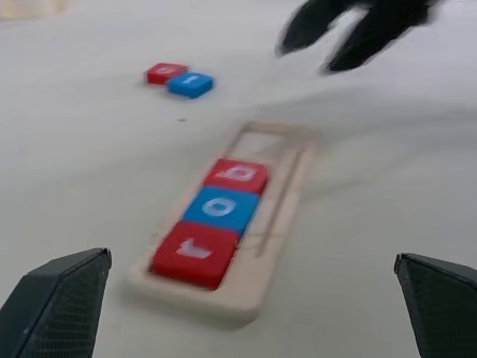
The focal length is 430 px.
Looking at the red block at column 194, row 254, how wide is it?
3.4 centimeters

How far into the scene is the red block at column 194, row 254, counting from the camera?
19.8 centimeters

